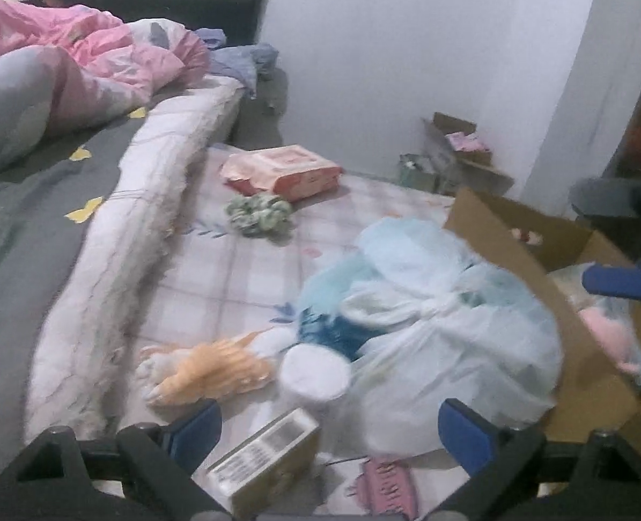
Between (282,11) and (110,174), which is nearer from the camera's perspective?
(110,174)

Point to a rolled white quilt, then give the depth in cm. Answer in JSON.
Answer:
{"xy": [133, 246], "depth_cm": 34.2}

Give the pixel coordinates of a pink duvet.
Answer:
[31,53]

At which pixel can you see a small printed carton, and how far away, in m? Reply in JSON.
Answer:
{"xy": [262, 461], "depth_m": 0.193}

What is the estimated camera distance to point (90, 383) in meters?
0.220

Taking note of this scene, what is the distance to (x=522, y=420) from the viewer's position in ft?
0.886

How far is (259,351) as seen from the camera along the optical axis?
0.295 meters

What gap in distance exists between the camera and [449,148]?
181.3 cm

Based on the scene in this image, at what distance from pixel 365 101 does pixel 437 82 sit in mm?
405

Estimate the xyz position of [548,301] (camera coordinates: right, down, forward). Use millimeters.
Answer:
(204, 32, 315)

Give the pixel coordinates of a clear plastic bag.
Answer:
[434,332]

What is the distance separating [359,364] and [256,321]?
4.71 inches

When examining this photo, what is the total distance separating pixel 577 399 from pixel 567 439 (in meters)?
0.034

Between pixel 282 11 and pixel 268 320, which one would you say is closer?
pixel 268 320

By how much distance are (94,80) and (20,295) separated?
0.546 metres

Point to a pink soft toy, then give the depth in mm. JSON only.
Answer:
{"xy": [613, 335], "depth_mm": 375}

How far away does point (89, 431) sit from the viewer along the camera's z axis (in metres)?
0.198

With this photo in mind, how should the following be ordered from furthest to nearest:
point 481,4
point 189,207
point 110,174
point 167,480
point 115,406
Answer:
1. point 481,4
2. point 189,207
3. point 110,174
4. point 115,406
5. point 167,480

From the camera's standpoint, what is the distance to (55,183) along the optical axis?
17.06 inches

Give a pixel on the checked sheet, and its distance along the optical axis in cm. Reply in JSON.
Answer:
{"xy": [230, 278], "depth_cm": 41.3}

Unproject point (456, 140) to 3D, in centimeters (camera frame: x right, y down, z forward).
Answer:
(66.5, -61.3, 185.6)

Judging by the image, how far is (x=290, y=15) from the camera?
1.699m

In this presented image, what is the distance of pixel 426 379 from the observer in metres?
0.259
